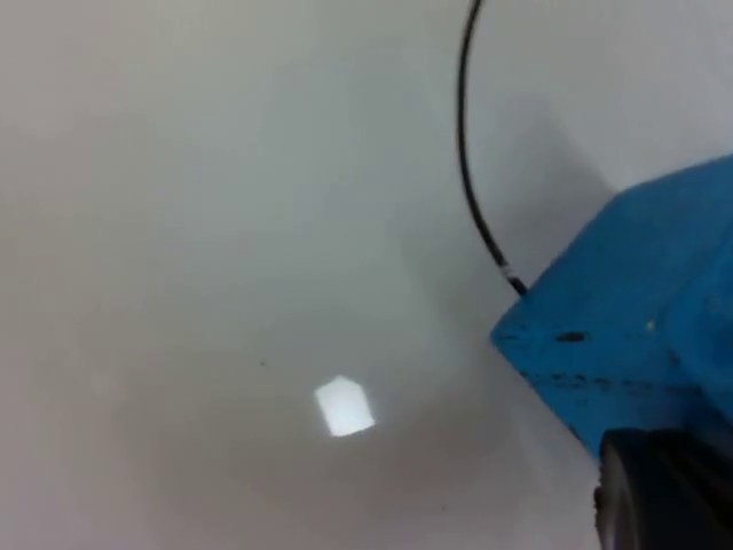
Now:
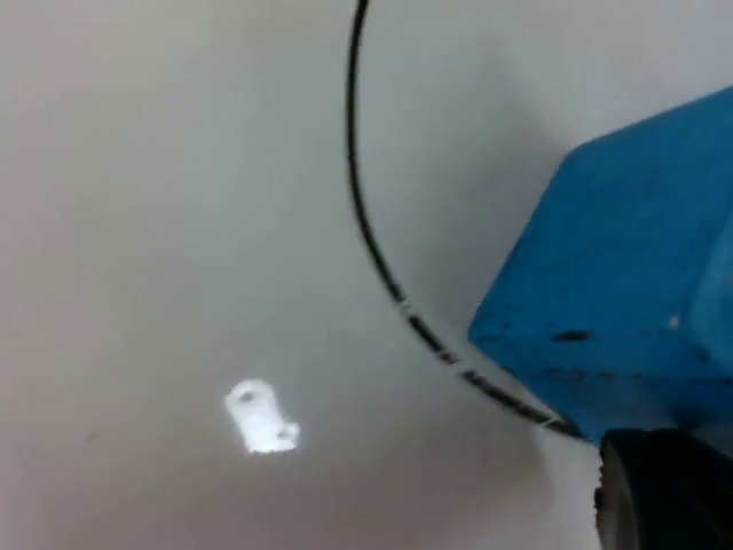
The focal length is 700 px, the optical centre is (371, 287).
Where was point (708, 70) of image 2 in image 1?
out of view
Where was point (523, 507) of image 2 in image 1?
hidden
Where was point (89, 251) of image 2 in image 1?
[259, 224]
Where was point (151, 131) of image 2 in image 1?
[304, 127]
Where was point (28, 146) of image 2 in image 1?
[213, 141]
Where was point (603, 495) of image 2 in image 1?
on the gripper
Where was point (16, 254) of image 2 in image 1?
[206, 226]
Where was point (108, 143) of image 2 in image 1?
[272, 138]
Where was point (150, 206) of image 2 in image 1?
[304, 188]
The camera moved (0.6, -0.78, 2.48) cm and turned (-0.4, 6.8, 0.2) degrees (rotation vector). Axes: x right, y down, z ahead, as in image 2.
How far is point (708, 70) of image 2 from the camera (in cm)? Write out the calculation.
Same point in image 1: out of view, so can't triangulate
Depth: about 18.0 cm
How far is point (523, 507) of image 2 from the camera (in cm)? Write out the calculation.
Same point in image 1: hidden, so can't triangulate
Depth: about 14.4 cm
